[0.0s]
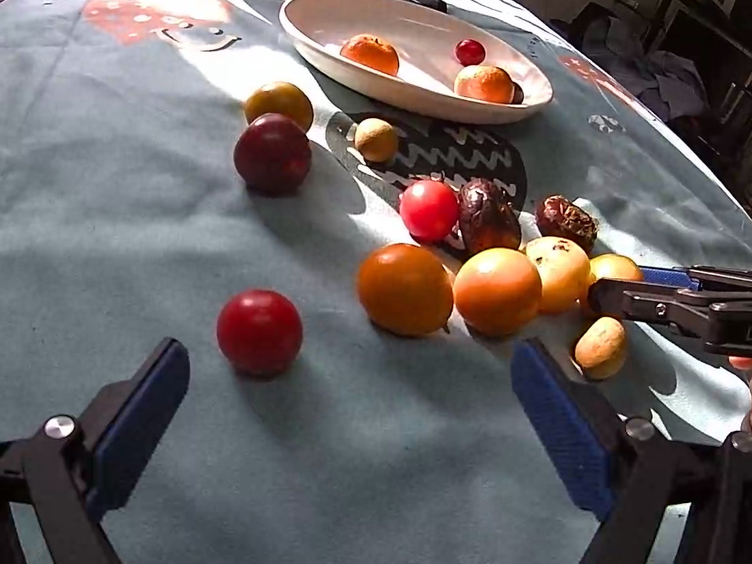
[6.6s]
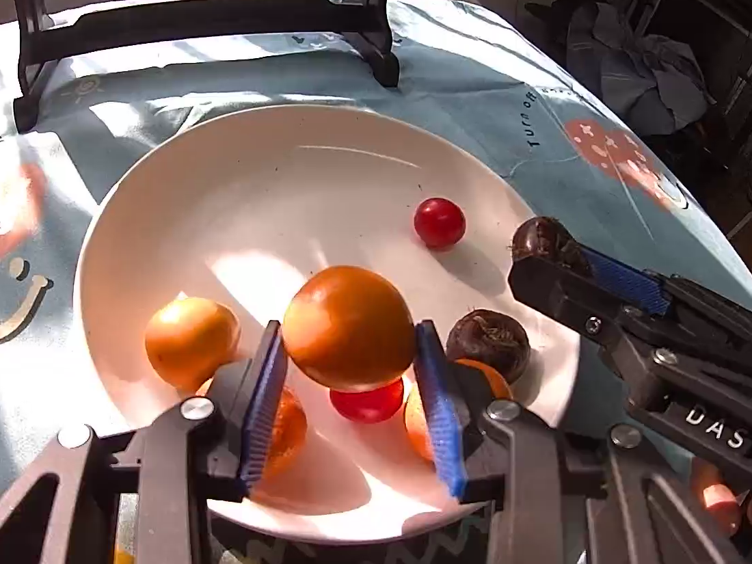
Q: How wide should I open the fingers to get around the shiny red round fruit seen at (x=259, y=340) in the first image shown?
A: Roughly 29mm.
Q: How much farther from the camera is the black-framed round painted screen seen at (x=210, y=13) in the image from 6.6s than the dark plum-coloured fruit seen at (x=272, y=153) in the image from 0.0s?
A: 148mm.
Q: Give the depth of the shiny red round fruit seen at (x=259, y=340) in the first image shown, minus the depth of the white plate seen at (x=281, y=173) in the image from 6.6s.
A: -136mm.
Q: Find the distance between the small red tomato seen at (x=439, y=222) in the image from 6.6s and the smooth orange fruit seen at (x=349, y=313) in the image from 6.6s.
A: Roughly 139mm.
